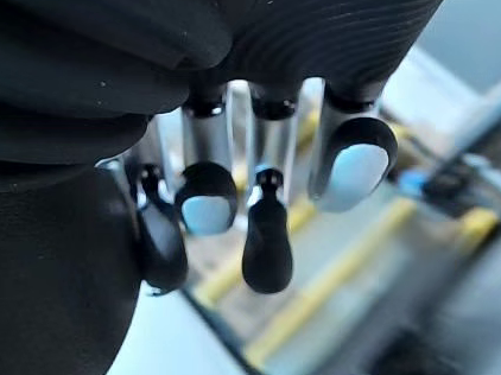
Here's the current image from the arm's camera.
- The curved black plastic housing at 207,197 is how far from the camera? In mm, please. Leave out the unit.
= 113
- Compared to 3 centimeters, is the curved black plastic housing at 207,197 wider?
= No
